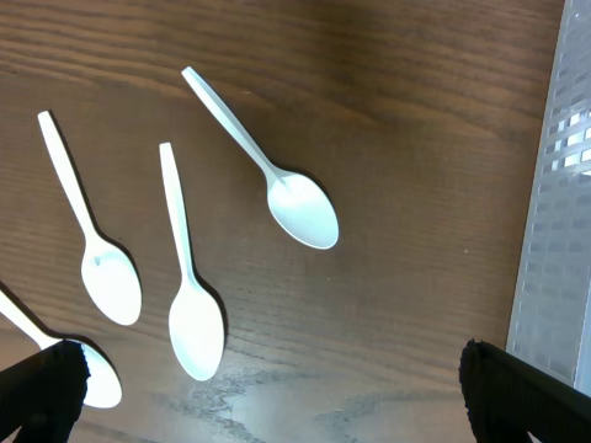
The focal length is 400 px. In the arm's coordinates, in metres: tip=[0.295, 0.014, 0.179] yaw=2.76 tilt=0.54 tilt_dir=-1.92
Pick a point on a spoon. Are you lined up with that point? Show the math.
Spoon: at (111, 281)
Spot straight below the gripper: (273, 291)
Gap right in the picture ~ -0.116 m
Gap up in the picture ~ 0.006 m
Picture right, in the arm's axes = (cos(yaw), sin(yaw)) = (cos(2.76), sin(2.76)) = (-0.928, 0.372)
Picture up, in the arm's axes = (-sin(yaw), cos(yaw)) = (-0.372, -0.928)
Move = gap right * picture right + gap up * picture up = -0.116 * (-0.928, 0.372) + 0.006 * (-0.372, -0.928) = (0.105, -0.049) m
New position = tip + move = (0.295, 0.014) + (0.105, -0.049) = (0.400, -0.035) m
Length of the move = sqrt(0.105**2 + (-0.049)**2) = 0.116 m
Lined up (within 0.02 m)? 0.116 >= 0.02, so no
